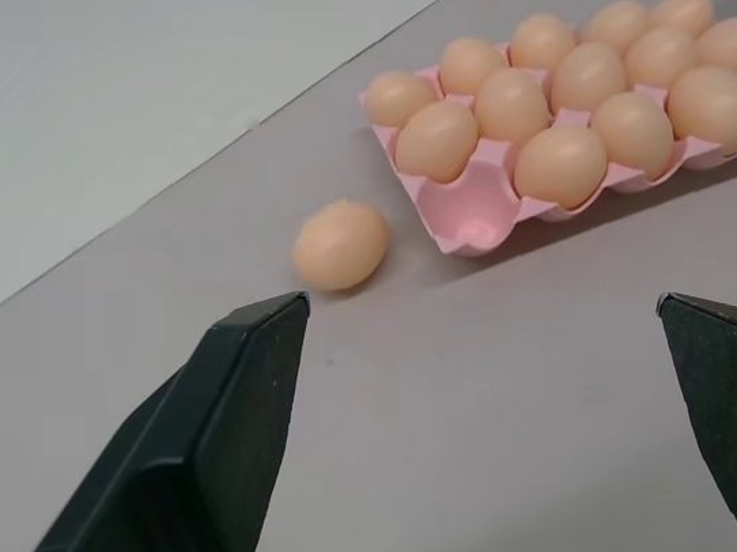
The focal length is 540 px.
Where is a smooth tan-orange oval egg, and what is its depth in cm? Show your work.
Pixel: (435, 146)
Edges: (427, 177), (447, 100)
Size in pixels = √((447 - 427)² + (177 - 100)²) = 80 px
Actual size ≈ 4.1 cm
Distance = focal length × actual size / size in pixels = 540 × 4.1 / 80 = 27.7 cm
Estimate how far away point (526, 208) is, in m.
0.240
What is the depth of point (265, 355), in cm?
7.8
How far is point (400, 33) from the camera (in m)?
0.412
